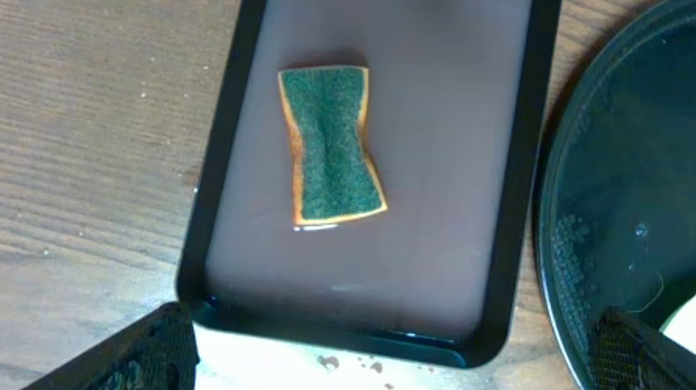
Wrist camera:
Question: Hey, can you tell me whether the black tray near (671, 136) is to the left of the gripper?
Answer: no

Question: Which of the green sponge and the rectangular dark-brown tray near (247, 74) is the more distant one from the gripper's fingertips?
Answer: the rectangular dark-brown tray

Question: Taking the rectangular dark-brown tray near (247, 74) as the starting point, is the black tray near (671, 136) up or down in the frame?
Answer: down

